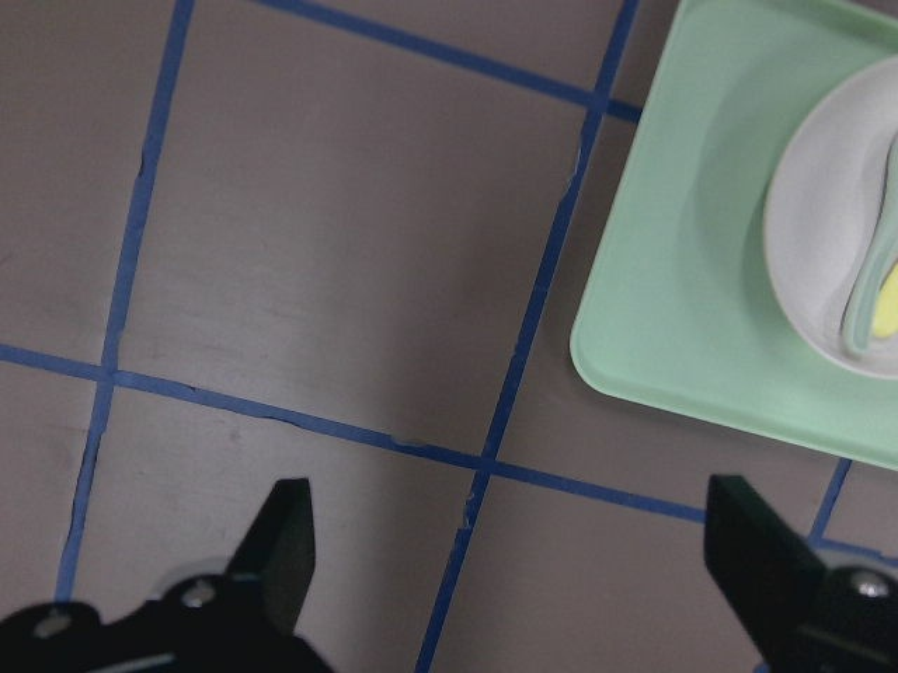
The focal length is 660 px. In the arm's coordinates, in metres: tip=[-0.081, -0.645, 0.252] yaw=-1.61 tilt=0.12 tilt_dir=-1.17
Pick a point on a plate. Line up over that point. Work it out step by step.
Plate: at (824, 195)
Going straight down, the gripper lands at: (443, 335)
Error right in the image ≈ 0.235 m
Error up in the image ≈ 0.081 m
Image right, in the arm's axes = (cos(yaw), sin(yaw)) = (cos(-1.61), sin(-1.61)) = (-0.039, -0.999)
Image up, in the arm's axes = (-sin(yaw), cos(yaw)) = (0.999, -0.039)
Move = error right × image right + error up × image up = 0.235 × (-0.039, -0.999) + 0.081 × (0.999, -0.039) = (0.072, -0.238) m
New position = tip + move = (-0.081, -0.645) + (0.072, -0.238) = (-0.009, -0.883) m
Length of the move = √(0.072² + (-0.238)²) = 0.249 m
Already lined up (within 0.02 m)? 0.249 ≥ 0.02, so no
